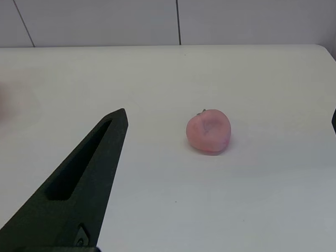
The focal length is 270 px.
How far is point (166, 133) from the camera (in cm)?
41.5
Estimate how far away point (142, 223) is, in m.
0.293
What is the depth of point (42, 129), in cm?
43.3
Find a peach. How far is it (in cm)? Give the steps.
Position in the image: (208, 131)
Edges: (186, 132), (231, 132)
Span in the image = 231 - 186 = 45 px
True span ≈ 6.1 cm
Depth = focal length × true span / span in the image = 270 × 6.1 / 45 = 36.6 cm
